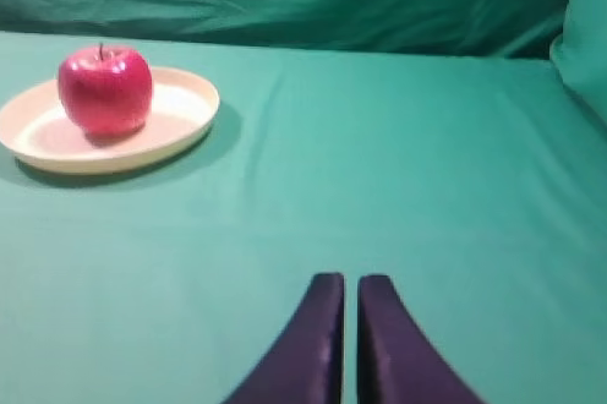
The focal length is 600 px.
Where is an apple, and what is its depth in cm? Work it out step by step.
Position in the image: (104, 81)
Edge pixels: (105, 45), (105, 136)
Apparent size = 136 - 45 = 91 px
Physical size ~ 7.8 cm
Depth = focal length * physical size / apparent size = 600 * 7.8 / 91 = 51.4 cm
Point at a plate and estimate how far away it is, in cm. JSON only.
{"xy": [33, 126], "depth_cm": 54.3}
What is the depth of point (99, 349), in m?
0.333
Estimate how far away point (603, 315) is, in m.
0.359
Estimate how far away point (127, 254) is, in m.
0.402
